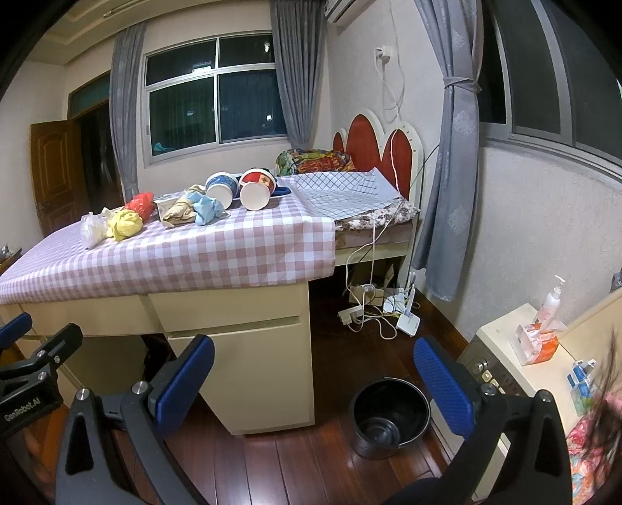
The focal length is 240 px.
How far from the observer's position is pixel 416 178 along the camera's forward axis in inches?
43.88

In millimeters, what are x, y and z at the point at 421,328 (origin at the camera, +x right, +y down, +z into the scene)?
(579, 329, 1156)

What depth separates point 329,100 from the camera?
217.0 centimetres

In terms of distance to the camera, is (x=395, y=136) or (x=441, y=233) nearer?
(x=441, y=233)

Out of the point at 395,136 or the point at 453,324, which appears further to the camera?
the point at 395,136

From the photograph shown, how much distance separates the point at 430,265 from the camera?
0.94m

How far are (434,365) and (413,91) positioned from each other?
4.682ft

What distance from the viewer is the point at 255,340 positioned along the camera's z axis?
43.8cm

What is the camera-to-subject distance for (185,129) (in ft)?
6.53

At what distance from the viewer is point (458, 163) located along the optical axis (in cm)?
67.6

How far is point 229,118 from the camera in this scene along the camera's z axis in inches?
82.08

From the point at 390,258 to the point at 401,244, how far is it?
12.5cm

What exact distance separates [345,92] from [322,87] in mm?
507

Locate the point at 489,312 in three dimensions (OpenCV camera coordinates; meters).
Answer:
(0.745, 0.194, 0.795)

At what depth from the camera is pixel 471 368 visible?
51.7 centimetres

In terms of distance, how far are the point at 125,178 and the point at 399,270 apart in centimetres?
276.7

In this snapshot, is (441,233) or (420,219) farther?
(420,219)

